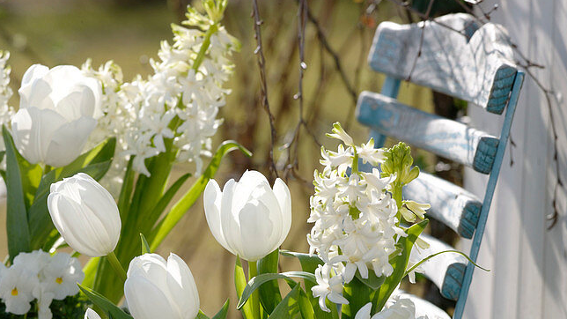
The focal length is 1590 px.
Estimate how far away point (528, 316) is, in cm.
178.3
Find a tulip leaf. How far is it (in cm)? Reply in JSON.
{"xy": [15, 202], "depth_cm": 158.5}
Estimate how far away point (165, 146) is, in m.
1.596
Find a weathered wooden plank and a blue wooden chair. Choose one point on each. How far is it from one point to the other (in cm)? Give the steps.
Weathered wooden plank: pixel (450, 58), depth ≈ 168.6 cm
Blue wooden chair: pixel (456, 207), depth ≈ 160.3 cm
Difference in the image plane ≈ 16.6 cm
Depth difference = 168.6 − 160.3 = 8.3 cm
Distance = √(difference in the image plane² + depth difference²) = √(16.6² + 8.3²) = 18.6 cm
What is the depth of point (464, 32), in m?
1.668
